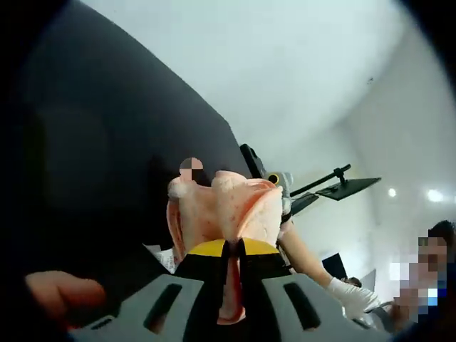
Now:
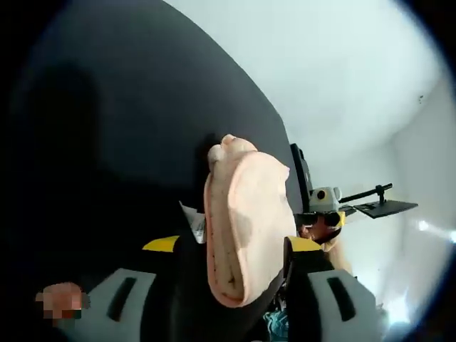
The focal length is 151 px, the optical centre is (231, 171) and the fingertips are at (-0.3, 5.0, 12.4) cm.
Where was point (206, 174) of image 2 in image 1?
[164, 200]
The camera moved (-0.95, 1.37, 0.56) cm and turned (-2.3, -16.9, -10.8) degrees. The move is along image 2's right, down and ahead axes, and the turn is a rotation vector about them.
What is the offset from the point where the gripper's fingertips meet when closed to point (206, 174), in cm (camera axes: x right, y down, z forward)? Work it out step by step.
In image 1: (164, 200)
Lens distortion: too large to triangulate
Estimated depth ≈ 16.4 cm
Right of the camera = (x - centre x) · depth / focal length = (206 - 231) · 16.4 / 151 = -2.7 cm
Down from the camera = (y - centre y) · depth / focal length = (174 - 171) · 16.4 / 151 = 0.3 cm
Offset = (right, down, depth) - fingertips = (-2.7, 0.3, 16.4) - (-0.3, 5.0, 12.4) = (-2.4, -4.7, 4.0) cm
Between the fingers? no
